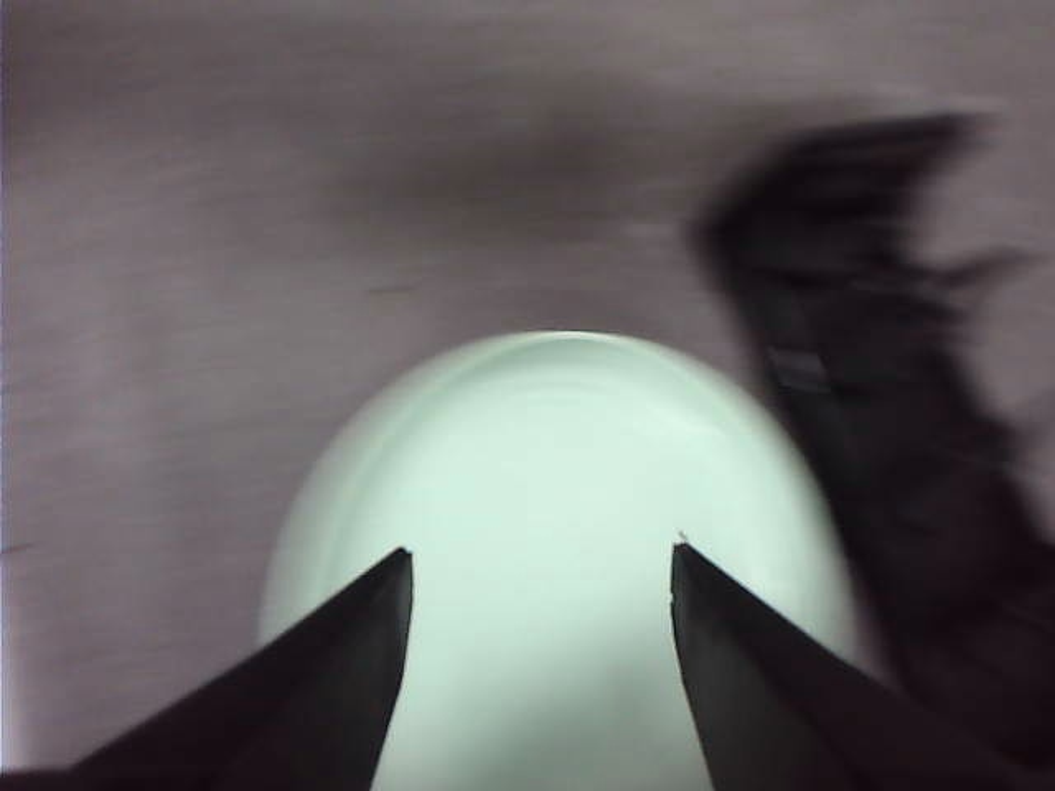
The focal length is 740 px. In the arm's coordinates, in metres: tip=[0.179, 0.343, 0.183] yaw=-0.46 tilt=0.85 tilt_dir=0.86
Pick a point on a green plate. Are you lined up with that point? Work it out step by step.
Green plate: pixel (543, 444)
Where the gripper would land if lowered straight down: (415, 660)
Offset right in the image ~ 0.039 m
Offset up in the image ~ 0.079 m
Image right, in the arm's axes = (cos(yaw), sin(yaw)) = (cos(-0.46), sin(-0.46)) = (0.896, -0.444)
Image up, in the arm's axes = (-sin(yaw), cos(yaw)) = (0.444, 0.896)
Move = offset right * image right + offset up * image up = 0.039 * (0.896, -0.444) + 0.079 * (0.444, 0.896) = (0.070, 0.053) m
Target = tip + move = (0.179, 0.343) + (0.070, 0.053) = (0.249, 0.396) m
Distance to move = sqrt(0.070**2 + 0.053**2) = 0.088 m
Lined up (within 0.02 m)? 0.088 >= 0.02, so no
